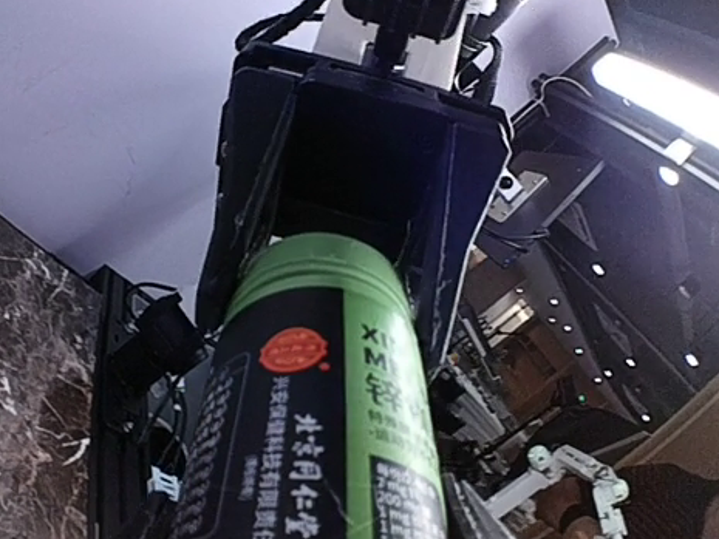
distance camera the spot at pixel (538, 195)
82.5 cm
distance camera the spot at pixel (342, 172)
18.5 cm
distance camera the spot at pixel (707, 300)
341.4 cm
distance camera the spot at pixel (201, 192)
75.6 cm
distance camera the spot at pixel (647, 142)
62.7 cm
